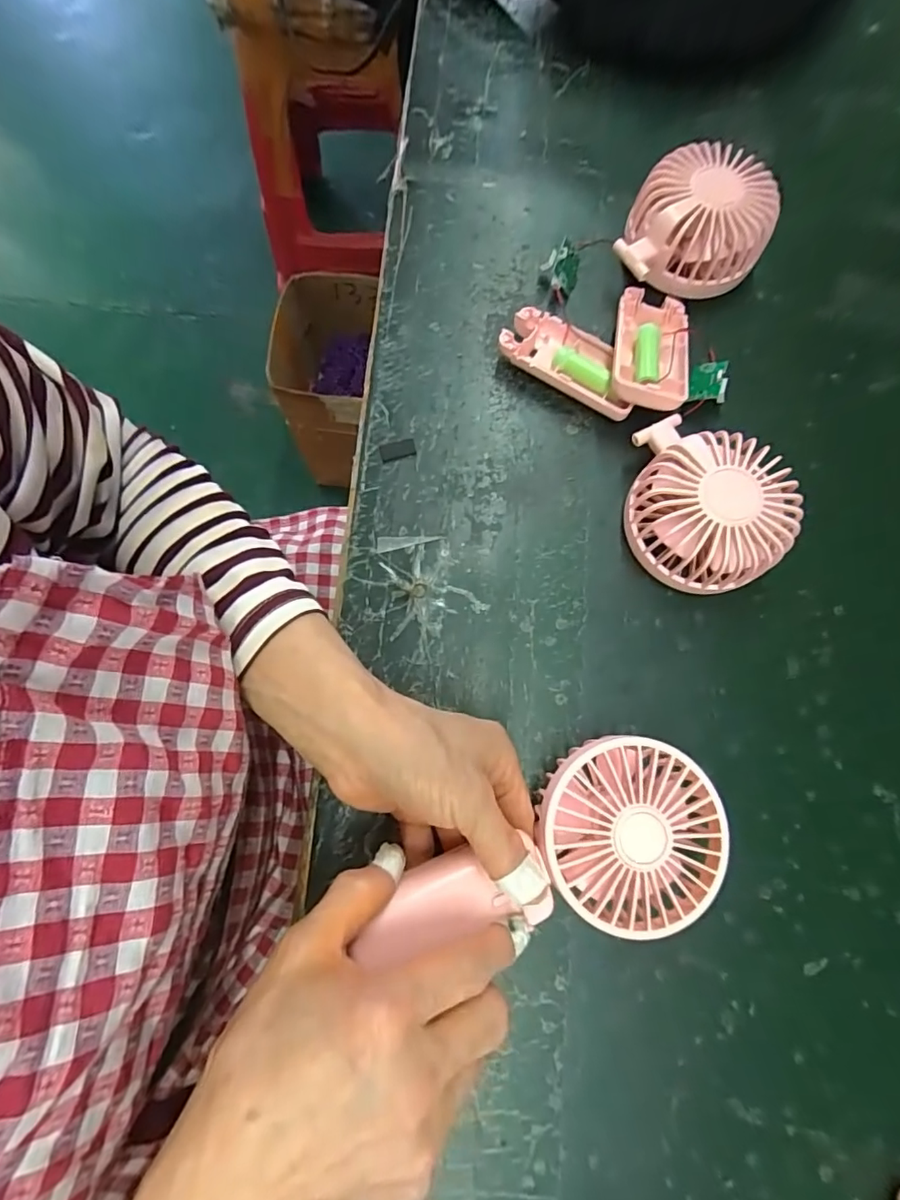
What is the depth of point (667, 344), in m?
0.33
